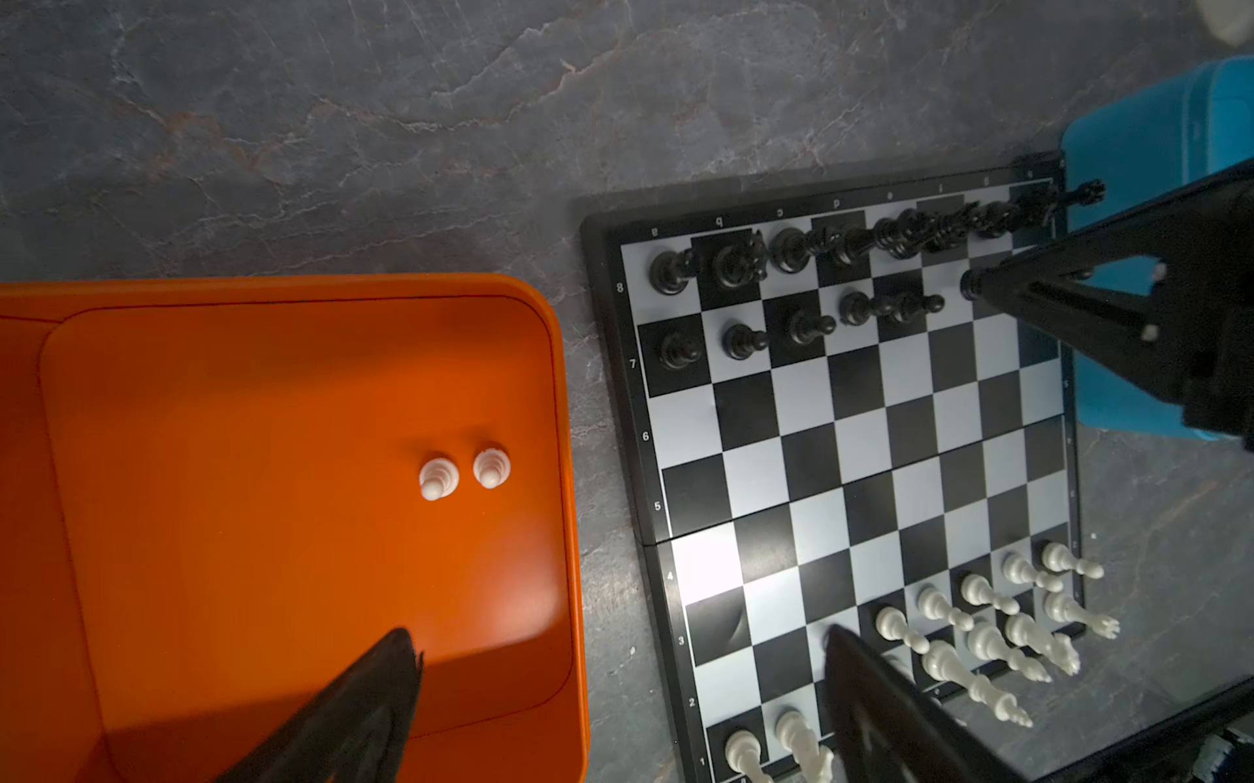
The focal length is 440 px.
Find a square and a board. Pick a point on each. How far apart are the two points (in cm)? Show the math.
Square: pixel (746, 395), depth ≈ 21.0 cm
Board: pixel (846, 471), depth ≈ 22.7 cm
Offset across the image ≈ 6.7 cm
Depth offset = 22.7 - 21.0 = 1.7 cm
Straight-line distance = √(offset across the image² + depth offset²) = √(6.7² + 1.7²) = 6.9 cm
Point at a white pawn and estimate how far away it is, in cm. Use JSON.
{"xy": [1064, 610], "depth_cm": 26.2}
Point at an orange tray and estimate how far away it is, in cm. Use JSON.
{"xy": [224, 419], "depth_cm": 17.2}
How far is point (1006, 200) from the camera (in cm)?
23.8
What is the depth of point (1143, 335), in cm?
16.7
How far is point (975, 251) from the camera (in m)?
0.236
